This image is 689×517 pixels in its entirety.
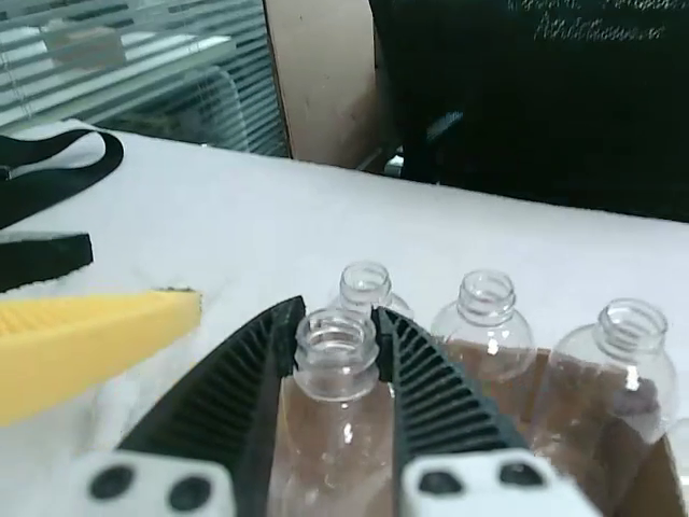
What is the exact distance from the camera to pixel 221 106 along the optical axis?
3.454 feet

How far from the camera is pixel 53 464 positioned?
0.265 metres

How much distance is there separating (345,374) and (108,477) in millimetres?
67

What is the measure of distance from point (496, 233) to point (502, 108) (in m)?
0.152

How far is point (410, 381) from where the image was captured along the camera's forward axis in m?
0.105

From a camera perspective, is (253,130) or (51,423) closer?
(51,423)

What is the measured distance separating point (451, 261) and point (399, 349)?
28.2 centimetres

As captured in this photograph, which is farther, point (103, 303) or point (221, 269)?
point (221, 269)

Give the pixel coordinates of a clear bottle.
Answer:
[336, 436]

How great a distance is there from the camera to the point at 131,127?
0.882 metres

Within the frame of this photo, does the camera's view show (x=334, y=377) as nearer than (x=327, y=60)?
Yes

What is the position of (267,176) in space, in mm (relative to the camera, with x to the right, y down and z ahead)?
(-99, -94, 551)

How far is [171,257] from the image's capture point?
1.395ft

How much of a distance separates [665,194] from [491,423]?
47.0 centimetres

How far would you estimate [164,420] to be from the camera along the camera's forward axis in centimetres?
8.9

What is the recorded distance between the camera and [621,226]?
0.412 metres

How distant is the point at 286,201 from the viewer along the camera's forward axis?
0.495m

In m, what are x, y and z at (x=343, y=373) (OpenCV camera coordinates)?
(-0.003, 0.030, 0.129)
